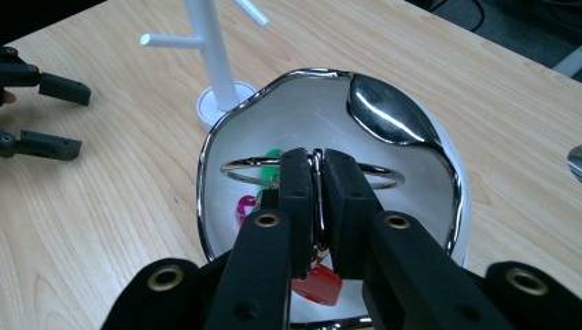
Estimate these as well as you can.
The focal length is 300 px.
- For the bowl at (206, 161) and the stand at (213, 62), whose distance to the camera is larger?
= stand
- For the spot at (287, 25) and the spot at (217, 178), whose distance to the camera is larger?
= spot at (287, 25)
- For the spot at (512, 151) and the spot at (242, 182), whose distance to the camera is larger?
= spot at (512, 151)
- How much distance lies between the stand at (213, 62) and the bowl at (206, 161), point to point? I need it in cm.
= 10.0
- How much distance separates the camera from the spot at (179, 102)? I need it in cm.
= 29.7
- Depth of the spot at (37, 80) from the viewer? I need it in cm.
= 27.5
